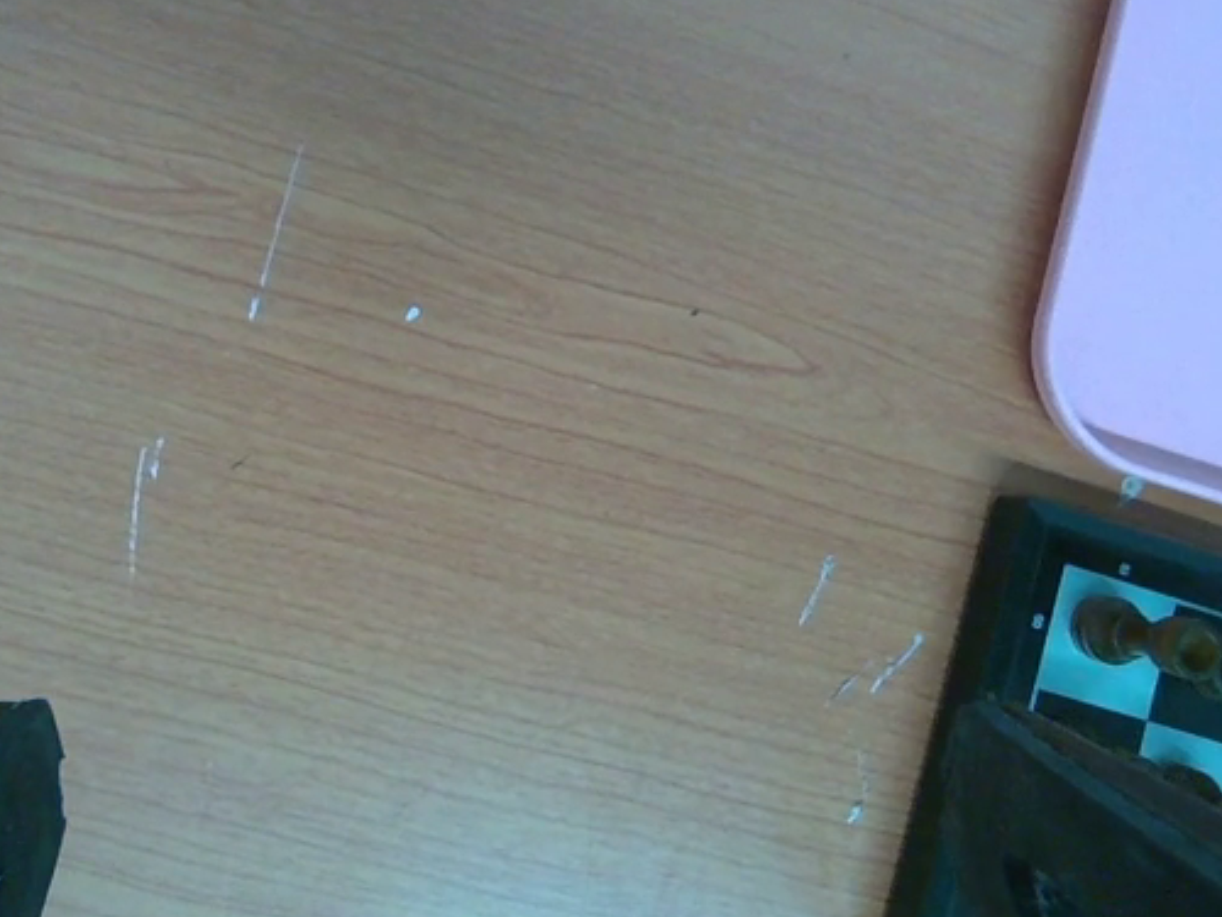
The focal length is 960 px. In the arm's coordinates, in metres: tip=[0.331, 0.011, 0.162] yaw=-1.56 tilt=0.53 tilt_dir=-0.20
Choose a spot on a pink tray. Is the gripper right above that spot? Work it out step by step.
Pink tray: pixel (1159, 343)
Where the gripper would land: (434, 600)
Offset right in the picture ≈ 0.203 m
Offset up in the picture ≈ 0.067 m
Picture right, in the arm's axes = (cos(yaw), sin(yaw)) = (cos(-1.56), sin(-1.56)) = (0.011, -1.000)
Picture up, in the arm's axes = (-sin(yaw), cos(yaw)) = (1.000, 0.011)
Move = offset right * picture right + offset up * picture up = 0.203 * (0.011, -1.000) + 0.067 * (1.000, 0.011) = (0.069, -0.202) m
Goal = tip + move = (0.331, 0.011) + (0.069, -0.202) = (0.400, -0.191) m
Distance to move = sqrt(0.069^2 + (-0.202)^2) = 0.213 m
Lined up (within 0.02 m)? 0.213 >= 0.02, so no
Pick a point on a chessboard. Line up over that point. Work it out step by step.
Chessboard: pixel (1052, 556)
Where the gripper would land: (434, 600)
Offset right in the picture ≈ 0.157 m
Offset up in the picture ≈ 0.009 m
Picture right, in the arm's axes = (cos(yaw), sin(yaw)) = (cos(-1.56), sin(-1.56)) = (0.011, -1.000)
Picture up, in the arm's axes = (-sin(yaw), cos(yaw)) = (1.000, 0.011)
Move = offset right * picture right + offset up * picture up = 0.157 * (0.011, -1.000) + 0.009 * (1.000, 0.011) = (0.011, -0.157) m
Goal = tip + move = (0.331, 0.011) + (0.011, -0.157) = (0.342, -0.146) m
Distance to move = sqrt(0.011^2 + (-0.157)^2) = 0.157 m
Already lined up (within 0.02 m)? 0.157 >= 0.02, so no
